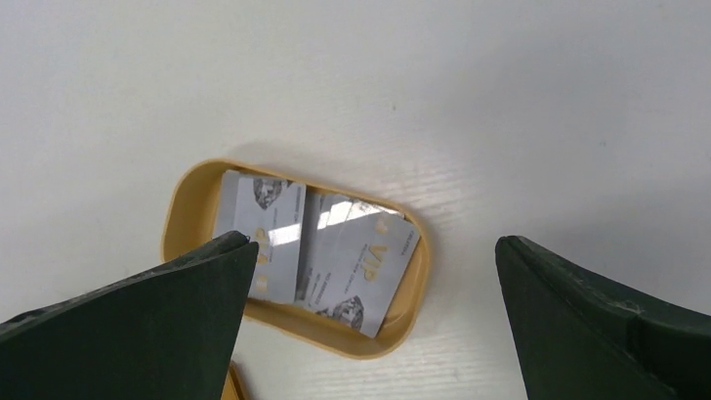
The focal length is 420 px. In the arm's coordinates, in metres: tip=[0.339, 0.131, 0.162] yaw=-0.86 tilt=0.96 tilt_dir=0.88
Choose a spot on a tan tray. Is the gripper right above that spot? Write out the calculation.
Tan tray: pixel (188, 231)
Where the gripper would land: (424, 234)
Error right in the picture ≈ -0.176 m
Error up in the picture ≈ 0.000 m
Picture right, in the arm's axes = (cos(yaw), sin(yaw)) = (cos(-0.86), sin(-0.86)) = (0.652, -0.758)
Picture up, in the arm's axes = (-sin(yaw), cos(yaw)) = (0.758, 0.652)
Move = error right * picture right + error up * picture up = -0.176 * (0.652, -0.758) + 0.000 * (0.758, 0.652) = (-0.115, 0.133) m
New position = tip + move = (0.339, 0.131) + (-0.115, 0.133) = (0.224, 0.264) m
Distance to move = sqrt((-0.115)^2 + 0.133^2) = 0.176 m
Lined up (within 0.02 m)? 0.176 >= 0.02, so no
